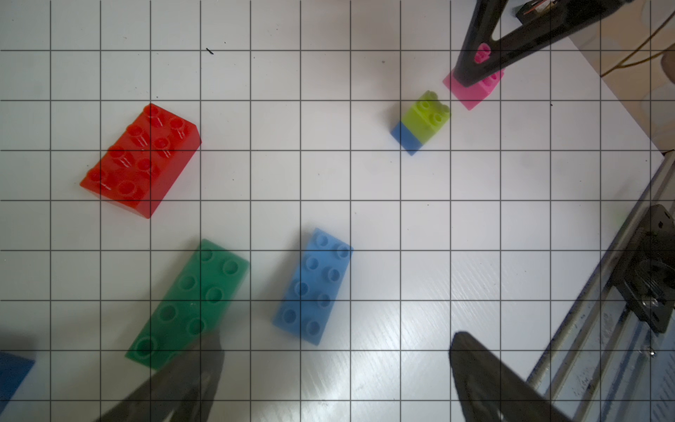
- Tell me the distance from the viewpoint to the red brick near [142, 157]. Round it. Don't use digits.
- Six inches
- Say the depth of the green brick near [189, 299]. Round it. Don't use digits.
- Five inches
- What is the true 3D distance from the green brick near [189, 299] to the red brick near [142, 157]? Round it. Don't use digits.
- Three inches
